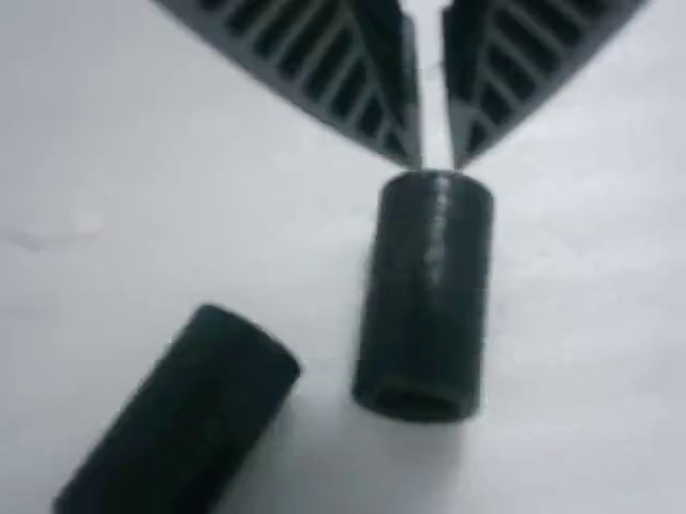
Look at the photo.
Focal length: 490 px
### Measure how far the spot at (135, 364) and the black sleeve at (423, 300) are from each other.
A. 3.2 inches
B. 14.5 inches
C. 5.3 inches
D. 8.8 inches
C

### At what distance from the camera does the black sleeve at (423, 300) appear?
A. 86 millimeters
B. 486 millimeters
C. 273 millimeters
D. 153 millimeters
D

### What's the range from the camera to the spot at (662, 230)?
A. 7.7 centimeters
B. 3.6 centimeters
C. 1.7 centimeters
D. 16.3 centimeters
D

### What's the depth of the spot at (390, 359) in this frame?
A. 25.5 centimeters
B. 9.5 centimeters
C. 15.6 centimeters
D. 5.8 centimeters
C

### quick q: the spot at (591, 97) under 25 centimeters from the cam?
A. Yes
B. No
A

